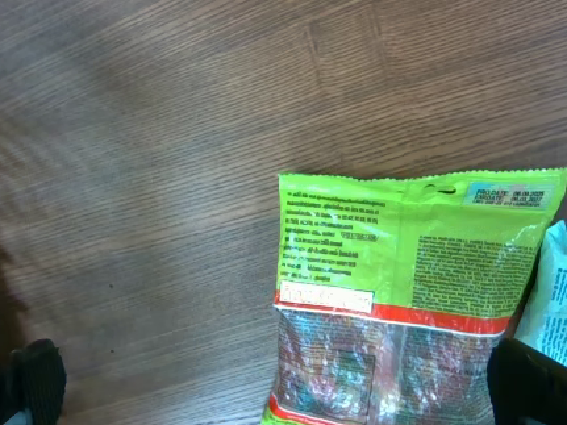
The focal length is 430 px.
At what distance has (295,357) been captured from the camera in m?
0.239

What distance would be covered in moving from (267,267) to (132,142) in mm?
114

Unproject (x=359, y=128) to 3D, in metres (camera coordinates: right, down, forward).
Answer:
(0.043, -0.048, 0.244)

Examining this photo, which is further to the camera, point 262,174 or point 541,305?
point 262,174

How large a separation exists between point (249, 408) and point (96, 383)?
0.106 metres

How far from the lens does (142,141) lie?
0.859 ft

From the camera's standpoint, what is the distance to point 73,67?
0.262 metres

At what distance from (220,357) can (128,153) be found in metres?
0.141

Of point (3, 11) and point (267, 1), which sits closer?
point (267, 1)

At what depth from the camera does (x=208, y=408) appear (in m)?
0.278

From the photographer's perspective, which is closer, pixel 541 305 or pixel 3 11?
pixel 541 305

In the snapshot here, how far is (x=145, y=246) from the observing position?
27.0cm

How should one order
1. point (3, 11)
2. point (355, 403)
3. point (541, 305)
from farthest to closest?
point (3, 11) → point (355, 403) → point (541, 305)

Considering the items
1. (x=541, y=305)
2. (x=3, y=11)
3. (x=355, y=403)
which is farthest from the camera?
(x=3, y=11)

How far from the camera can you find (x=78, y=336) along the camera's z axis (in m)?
0.284

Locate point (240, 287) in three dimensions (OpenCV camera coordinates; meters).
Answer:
(-0.027, 0.046, 0.265)

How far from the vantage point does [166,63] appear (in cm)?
25.4

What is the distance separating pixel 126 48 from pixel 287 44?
98 mm

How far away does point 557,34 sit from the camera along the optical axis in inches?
8.86

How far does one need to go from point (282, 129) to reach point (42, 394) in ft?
0.625

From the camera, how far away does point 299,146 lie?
25.0 centimetres

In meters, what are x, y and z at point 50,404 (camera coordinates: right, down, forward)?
(-0.050, 0.041, 0.090)

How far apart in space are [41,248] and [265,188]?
0.512 feet
